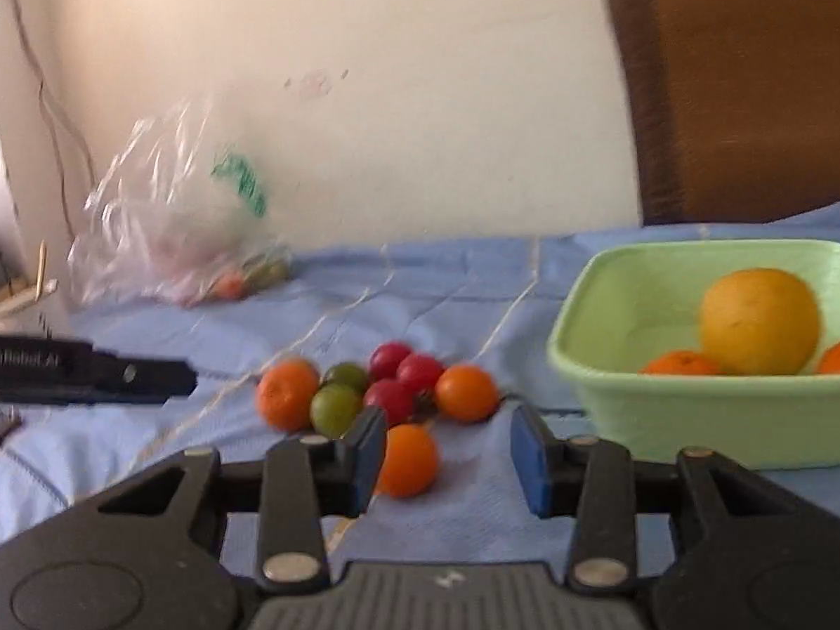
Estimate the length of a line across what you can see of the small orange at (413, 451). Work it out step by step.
Physical size ≈ 3.2 cm
Edge pixels: (403, 499), (419, 424)
Size in the image = √((419 − 403)² + (499 − 424)²) = 77 px
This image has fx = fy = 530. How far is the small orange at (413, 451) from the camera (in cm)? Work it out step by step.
Distance from the camera = focal length × physical size / size in the image = 530 × 3.2 / 77 = 22.0 cm
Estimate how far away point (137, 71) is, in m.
0.620
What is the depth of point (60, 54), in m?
0.671
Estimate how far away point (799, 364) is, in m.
0.193
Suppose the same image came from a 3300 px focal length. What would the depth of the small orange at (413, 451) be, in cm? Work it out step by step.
Distance from the camera = focal length × physical size / size in the image = 3300 × 3.2 / 77 = 137.1 cm
